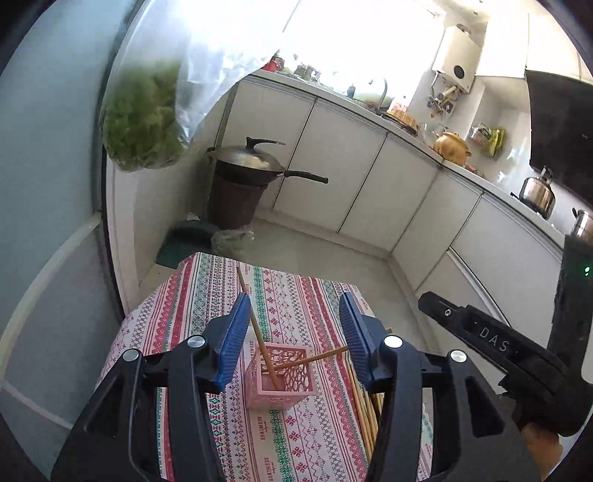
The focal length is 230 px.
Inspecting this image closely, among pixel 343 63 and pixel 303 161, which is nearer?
pixel 303 161

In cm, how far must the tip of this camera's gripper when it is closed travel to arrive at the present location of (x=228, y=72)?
18.5

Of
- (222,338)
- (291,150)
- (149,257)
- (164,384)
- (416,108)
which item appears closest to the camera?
(164,384)

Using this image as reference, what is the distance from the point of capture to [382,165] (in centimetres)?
109.0

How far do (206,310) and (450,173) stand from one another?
127.7 centimetres

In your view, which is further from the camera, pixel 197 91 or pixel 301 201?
pixel 301 201

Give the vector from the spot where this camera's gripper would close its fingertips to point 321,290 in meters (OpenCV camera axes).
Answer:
(0.062, 0.084, 0.430)

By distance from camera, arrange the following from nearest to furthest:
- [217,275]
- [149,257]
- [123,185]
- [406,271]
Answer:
[123,185] < [217,275] < [149,257] < [406,271]

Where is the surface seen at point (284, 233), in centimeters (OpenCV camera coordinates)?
(-6.8, -5.2, 125.6)

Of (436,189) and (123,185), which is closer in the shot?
(123,185)

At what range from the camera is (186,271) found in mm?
456

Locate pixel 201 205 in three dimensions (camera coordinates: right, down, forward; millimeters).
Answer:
(-452, -175, 1016)

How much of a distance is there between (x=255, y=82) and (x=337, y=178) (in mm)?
637

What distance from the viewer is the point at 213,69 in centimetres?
12.8

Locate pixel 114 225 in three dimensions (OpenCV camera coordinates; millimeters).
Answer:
(-262, -24, 252)

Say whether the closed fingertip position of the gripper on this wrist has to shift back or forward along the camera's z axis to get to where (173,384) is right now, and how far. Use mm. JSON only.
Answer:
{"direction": "back", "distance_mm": 76}

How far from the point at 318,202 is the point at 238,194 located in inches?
18.78

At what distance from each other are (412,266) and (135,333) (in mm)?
1263

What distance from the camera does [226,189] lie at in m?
0.866

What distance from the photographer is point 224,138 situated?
1.000 m

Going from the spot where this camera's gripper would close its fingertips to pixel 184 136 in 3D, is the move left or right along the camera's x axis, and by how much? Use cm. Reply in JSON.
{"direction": "left", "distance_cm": 7.9}

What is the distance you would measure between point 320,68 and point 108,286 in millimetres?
1713

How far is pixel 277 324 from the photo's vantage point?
423mm

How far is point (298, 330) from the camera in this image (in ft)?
1.405

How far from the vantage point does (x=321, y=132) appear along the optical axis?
100.4 cm

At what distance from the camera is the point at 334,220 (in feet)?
4.175

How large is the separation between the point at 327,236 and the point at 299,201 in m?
0.279
